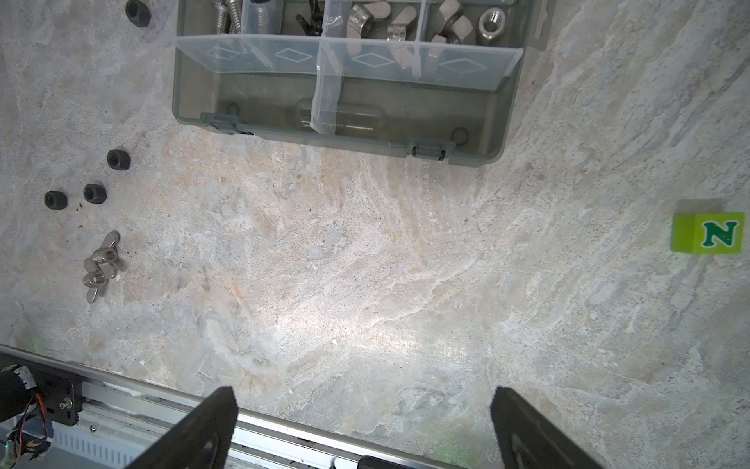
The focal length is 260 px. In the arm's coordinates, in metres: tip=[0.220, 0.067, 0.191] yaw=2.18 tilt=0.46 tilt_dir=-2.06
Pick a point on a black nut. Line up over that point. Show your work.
Black nut: at (95, 192)
Spot straight below the gripper: (398, 293)
Gap right in the image ~ -0.377 m
Gap up in the image ~ 0.110 m
Image right, in the arm's axes = (cos(yaw), sin(yaw)) = (cos(2.18), sin(2.18)) = (-0.572, 0.820)
Image up, in the arm's axes = (-sin(yaw), cos(yaw)) = (-0.820, -0.572)
Move = gap right * image right + gap up * image up = -0.377 * (-0.572, 0.820) + 0.110 * (-0.820, -0.572) = (0.125, -0.372) m
Goal = tip + move = (0.220, 0.067) + (0.125, -0.372) = (0.345, -0.305) m
Distance to move = sqrt(0.125**2 + (-0.372)**2) = 0.392 m
Lined up before the move (within 0.02 m)? 0.392 >= 0.02, so no
